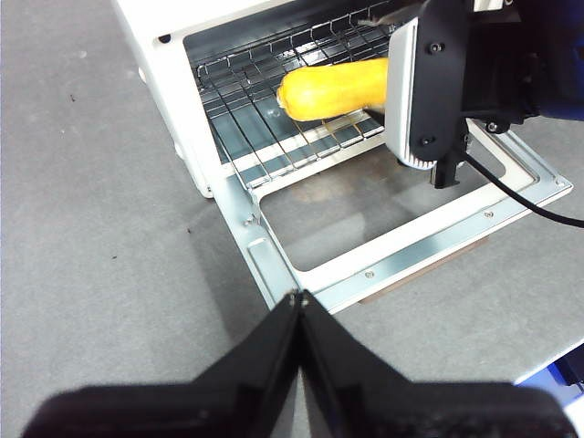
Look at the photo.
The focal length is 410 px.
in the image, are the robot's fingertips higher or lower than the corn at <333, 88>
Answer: lower
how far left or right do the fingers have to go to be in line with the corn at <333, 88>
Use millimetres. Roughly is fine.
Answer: right 26
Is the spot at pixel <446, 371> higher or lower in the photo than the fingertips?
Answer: lower
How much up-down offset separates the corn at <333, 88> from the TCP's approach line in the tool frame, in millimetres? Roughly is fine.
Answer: up 53
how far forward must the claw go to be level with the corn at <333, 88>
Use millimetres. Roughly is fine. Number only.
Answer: 229
